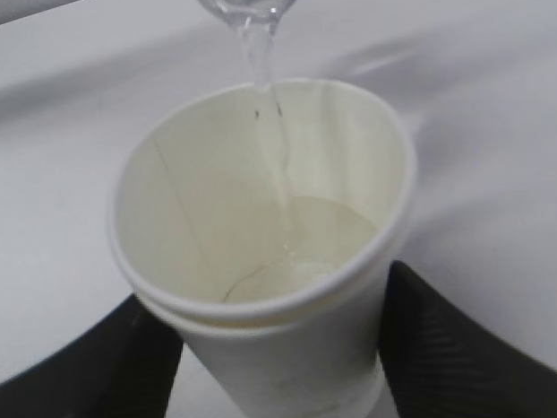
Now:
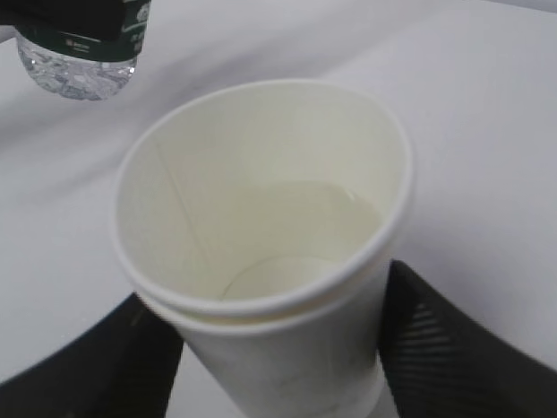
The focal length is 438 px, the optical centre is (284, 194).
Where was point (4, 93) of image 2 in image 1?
[164, 25]
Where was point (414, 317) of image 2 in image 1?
on the gripper
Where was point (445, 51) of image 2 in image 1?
out of view
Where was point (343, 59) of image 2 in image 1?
[540, 43]
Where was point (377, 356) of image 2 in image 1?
on the gripper
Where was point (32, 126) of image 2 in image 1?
[192, 62]
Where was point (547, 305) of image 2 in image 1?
out of view
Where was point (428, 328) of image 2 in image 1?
on the gripper
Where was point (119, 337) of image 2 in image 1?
on the gripper
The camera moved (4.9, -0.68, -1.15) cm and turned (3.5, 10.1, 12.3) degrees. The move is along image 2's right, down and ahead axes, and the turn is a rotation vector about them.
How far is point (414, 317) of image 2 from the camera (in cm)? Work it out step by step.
Same point in image 1: it moves with the camera, so can't triangulate
Estimated depth ≈ 9.3 cm
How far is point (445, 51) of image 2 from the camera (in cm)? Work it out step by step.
Same point in image 1: out of view, so can't triangulate
Estimated depth ≈ 31.6 cm
